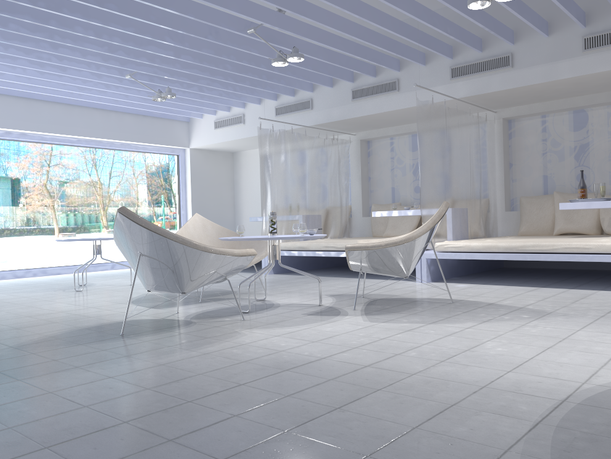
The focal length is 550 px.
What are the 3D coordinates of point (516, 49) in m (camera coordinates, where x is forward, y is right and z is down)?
(5.77, 2.24, -1.90)

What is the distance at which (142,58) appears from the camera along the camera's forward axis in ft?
19.7

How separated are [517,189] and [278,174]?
10.1 feet

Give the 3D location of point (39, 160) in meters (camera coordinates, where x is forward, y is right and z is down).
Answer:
(9.32, -4.52, -1.16)

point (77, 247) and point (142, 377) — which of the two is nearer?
point (142, 377)

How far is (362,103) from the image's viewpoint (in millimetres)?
7089

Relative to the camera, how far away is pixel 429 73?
6451mm

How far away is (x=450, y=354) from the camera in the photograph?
8.22 ft

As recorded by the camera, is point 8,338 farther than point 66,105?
No

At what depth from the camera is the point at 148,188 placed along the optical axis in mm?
10907

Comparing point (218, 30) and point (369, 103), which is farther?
point (369, 103)

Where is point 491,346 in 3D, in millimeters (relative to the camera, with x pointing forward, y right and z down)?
(2649, 902, 565)

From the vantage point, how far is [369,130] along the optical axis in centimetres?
822

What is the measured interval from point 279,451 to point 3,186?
892 centimetres

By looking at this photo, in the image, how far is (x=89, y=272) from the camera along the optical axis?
813 centimetres

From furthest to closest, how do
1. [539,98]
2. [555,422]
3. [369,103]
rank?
[369,103] > [539,98] > [555,422]

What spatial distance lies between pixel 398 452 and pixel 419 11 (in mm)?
4440

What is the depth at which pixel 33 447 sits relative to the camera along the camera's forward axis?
5.18 feet

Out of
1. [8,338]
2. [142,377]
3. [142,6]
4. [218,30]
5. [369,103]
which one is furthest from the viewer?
[369,103]

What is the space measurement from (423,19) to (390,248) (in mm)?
2490

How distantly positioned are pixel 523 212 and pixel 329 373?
514 cm

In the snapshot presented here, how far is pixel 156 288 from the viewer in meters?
3.50

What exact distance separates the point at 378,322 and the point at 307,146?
4.54 metres
